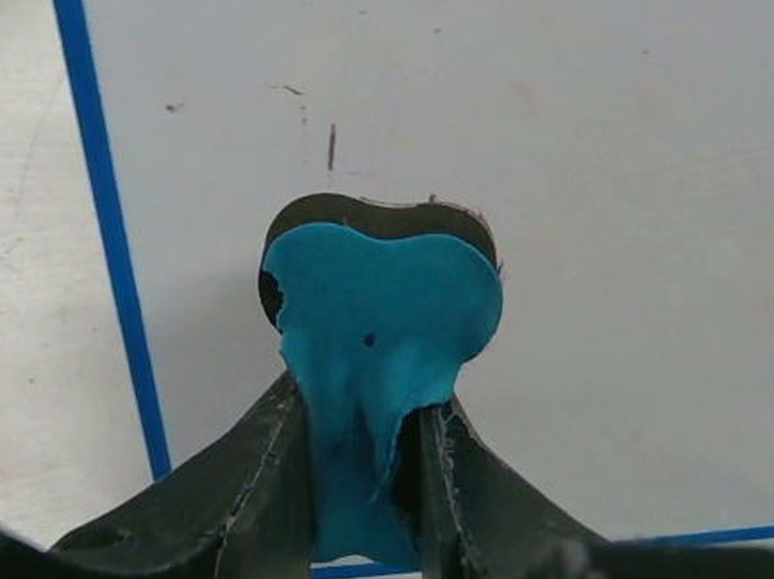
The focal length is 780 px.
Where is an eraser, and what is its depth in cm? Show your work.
Location: (378, 310)
Edges: (359, 554), (386, 239)
Size in the image = √((386 − 359)² + (554 − 239)²) = 316 px
Real size ≈ 5.3 cm
Distance from the camera = focal length × real size / size in the image = 780 × 5.3 / 316 = 13.1 cm
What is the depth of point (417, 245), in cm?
11.8
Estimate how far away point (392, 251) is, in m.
0.118
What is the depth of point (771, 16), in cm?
17.2
